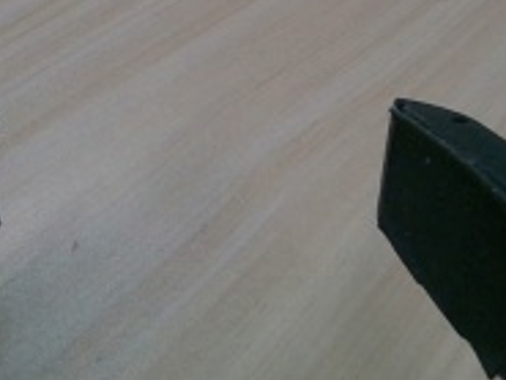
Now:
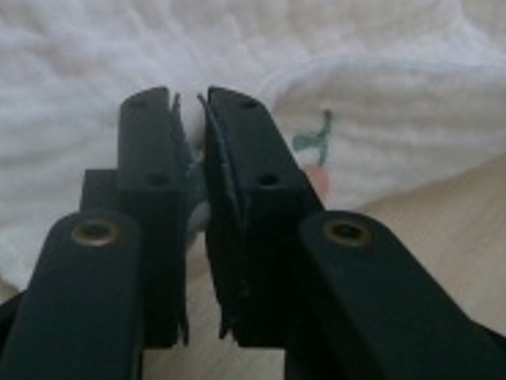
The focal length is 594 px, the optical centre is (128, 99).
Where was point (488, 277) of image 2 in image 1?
[299, 179]
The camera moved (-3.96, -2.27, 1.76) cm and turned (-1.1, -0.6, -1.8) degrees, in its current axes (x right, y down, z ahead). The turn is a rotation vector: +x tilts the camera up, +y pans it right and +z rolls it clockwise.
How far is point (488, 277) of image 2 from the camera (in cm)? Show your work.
Match in image 1: (299, 179)
Lens distortion: small
Corrected for the turn = (299, 179) rotated by (1.1, 0.6, 1.8) degrees = (303, 173)
Disparity in x = 303 − 488 = -185 px
Pixels from centre = 303 − 128 = 175 px
Depth = (focal length × move right − pixels from centre × move ahead) / disparity = (594 × (-3.96) − 175 × 1.76) / (-185) = (-2352.24 − 308) / (-185) = -2660.24 / (-185) = 14.4 cm
